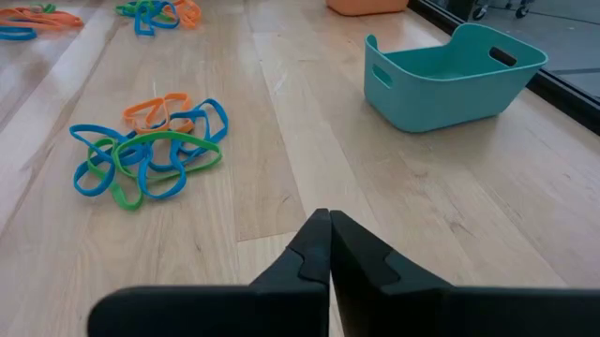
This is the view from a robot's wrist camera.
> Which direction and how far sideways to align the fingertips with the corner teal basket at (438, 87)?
94 mm to the right
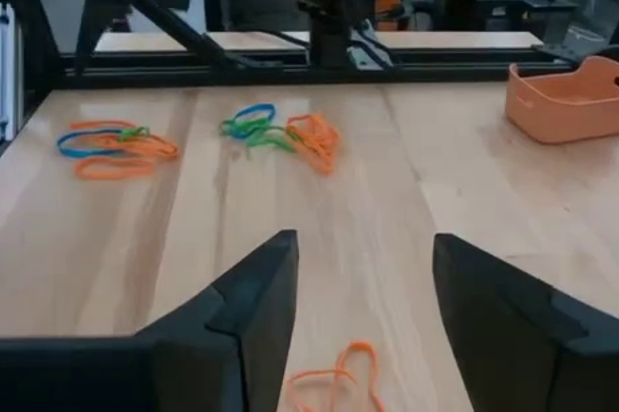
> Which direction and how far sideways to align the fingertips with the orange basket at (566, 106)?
241 mm to the right
